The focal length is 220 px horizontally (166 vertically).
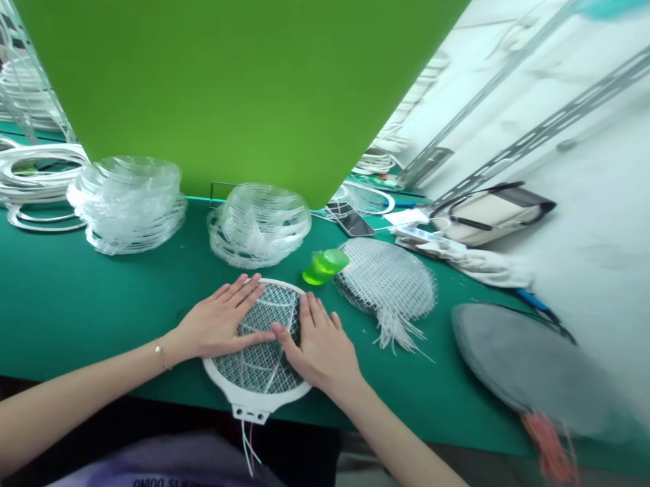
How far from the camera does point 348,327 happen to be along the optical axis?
1.404 ft

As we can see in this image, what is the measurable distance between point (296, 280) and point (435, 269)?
0.353 m

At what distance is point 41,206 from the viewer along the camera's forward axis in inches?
11.60

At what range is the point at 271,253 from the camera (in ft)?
1.335

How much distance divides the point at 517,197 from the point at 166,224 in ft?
2.612

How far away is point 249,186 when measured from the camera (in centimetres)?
46.5

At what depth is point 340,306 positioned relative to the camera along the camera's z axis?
1.473 feet

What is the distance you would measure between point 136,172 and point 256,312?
17.33 inches

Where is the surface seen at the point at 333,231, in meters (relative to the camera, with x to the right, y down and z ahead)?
(0.018, -0.043, 0.621)

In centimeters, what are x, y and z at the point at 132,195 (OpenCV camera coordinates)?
(-31.7, -11.2, 28.7)

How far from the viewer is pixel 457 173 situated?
37.91 inches

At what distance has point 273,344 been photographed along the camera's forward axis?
0.318 meters

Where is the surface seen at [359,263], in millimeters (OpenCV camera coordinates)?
(64, 55, 512)

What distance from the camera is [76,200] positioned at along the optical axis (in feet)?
0.737

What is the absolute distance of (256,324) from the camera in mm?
333

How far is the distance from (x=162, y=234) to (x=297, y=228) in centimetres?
27.3
